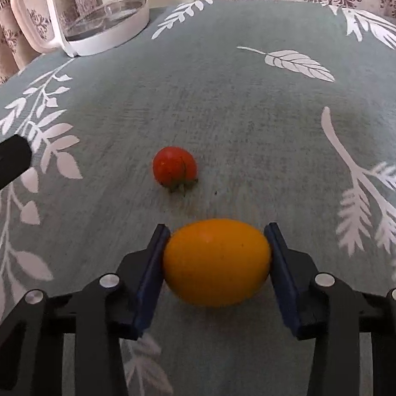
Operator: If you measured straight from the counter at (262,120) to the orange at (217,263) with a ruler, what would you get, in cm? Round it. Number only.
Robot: 12
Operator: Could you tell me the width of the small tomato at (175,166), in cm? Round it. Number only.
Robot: 3
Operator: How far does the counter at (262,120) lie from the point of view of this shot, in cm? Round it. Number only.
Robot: 19
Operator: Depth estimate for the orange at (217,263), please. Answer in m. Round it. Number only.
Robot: 0.09
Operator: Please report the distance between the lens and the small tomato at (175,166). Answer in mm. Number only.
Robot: 153
